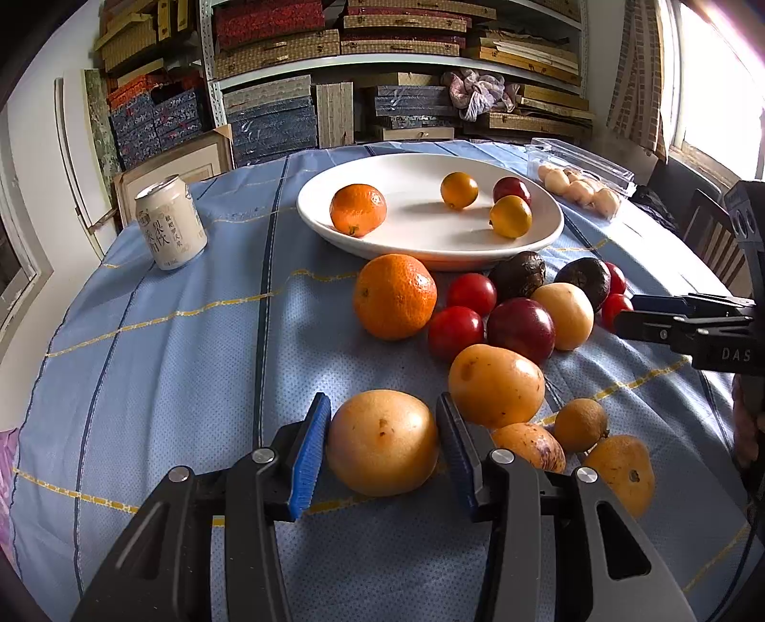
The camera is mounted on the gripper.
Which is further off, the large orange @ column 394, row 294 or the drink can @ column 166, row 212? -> The drink can
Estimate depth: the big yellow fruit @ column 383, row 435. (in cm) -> 9.5 centimetres
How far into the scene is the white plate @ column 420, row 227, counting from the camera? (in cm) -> 25.3 centimetres
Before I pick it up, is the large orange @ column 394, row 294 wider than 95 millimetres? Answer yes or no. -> No
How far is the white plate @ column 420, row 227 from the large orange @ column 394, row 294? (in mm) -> 131 millimetres
